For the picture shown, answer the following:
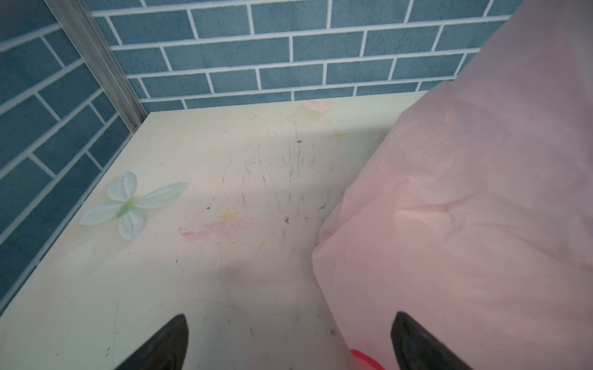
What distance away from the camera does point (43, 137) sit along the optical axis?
0.876 feet

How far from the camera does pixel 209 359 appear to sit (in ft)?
0.491

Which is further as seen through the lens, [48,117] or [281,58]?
[281,58]

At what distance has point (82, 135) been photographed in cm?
31.9

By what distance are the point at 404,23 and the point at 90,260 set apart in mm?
523

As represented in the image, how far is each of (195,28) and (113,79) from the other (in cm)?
16.3

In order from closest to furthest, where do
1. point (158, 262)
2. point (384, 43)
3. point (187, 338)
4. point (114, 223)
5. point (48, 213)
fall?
point (187, 338)
point (158, 262)
point (114, 223)
point (48, 213)
point (384, 43)

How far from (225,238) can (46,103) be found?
12.04 inches

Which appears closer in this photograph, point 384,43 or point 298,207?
point 298,207

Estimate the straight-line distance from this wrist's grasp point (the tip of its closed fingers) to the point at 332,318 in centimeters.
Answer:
8.5

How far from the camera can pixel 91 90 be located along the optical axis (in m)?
0.339

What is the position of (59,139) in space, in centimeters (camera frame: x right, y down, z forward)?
(-31.7, -7.9, 28.6)

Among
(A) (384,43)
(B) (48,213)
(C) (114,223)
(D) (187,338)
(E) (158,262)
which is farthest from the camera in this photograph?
(A) (384,43)

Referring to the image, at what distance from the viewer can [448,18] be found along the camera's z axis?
336 millimetres

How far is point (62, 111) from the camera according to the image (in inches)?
11.53

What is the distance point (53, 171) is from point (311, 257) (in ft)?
1.170

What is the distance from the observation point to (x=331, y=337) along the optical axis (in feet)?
0.507

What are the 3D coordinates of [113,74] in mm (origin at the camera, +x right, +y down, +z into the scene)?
(-295, -199, 349)

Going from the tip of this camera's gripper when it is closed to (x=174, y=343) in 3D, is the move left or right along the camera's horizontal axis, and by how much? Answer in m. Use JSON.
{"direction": "left", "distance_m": 0.044}

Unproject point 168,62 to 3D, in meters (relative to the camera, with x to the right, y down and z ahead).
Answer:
(-0.212, -0.225, 0.363)

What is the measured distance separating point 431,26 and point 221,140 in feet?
1.268

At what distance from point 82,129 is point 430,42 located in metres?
0.583

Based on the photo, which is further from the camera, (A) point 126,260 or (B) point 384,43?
(B) point 384,43

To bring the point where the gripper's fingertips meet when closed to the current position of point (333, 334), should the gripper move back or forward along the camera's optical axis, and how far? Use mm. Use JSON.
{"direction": "forward", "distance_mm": 61}

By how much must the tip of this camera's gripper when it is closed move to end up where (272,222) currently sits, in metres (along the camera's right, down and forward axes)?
(-0.017, -0.029, 0.128)

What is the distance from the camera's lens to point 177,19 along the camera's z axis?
0.323 m

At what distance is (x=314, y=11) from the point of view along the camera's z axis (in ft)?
1.060
